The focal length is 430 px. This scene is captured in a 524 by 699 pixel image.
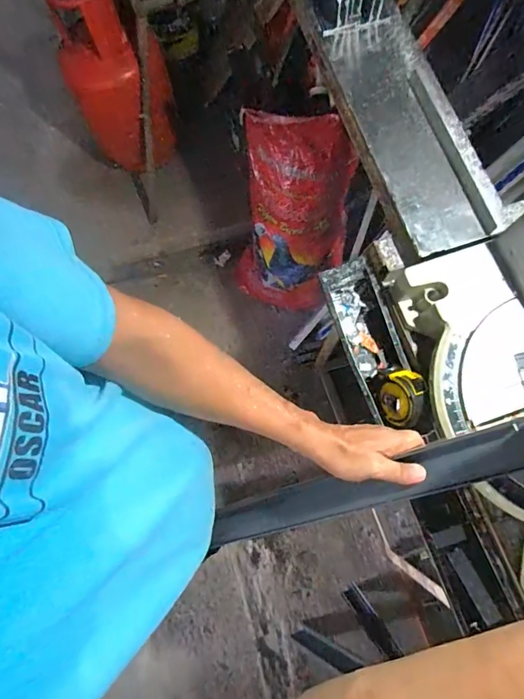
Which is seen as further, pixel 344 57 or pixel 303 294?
pixel 303 294

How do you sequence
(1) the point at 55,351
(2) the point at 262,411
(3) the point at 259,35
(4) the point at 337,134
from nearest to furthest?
(1) the point at 55,351 < (2) the point at 262,411 < (4) the point at 337,134 < (3) the point at 259,35

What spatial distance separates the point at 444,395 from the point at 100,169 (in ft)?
4.777

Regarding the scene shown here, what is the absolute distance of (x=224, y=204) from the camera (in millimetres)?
1485

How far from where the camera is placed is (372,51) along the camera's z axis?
688 mm

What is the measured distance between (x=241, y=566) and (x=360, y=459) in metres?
1.061

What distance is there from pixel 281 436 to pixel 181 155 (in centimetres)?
130.4

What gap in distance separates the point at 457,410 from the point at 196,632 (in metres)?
1.154

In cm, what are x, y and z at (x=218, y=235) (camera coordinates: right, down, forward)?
(-15.4, -40.2, 151.8)

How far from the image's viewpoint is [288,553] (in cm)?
134.0

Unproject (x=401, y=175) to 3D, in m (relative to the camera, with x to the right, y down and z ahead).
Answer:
(0.205, -0.255, 0.634)

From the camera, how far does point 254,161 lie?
102.7 centimetres

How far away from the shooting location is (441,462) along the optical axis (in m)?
0.465

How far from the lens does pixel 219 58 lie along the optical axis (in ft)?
4.385

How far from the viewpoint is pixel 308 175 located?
0.994 meters

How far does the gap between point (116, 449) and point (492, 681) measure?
0.279 meters

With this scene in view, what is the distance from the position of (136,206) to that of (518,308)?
1.331 m

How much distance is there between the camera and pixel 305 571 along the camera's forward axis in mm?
1314

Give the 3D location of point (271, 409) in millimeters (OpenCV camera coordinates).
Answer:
(10, 63, 452)

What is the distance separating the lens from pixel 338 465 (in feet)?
1.542

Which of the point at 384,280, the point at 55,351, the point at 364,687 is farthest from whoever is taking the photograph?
the point at 384,280

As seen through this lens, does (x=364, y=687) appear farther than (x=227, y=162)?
No

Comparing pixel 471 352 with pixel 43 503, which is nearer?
pixel 43 503
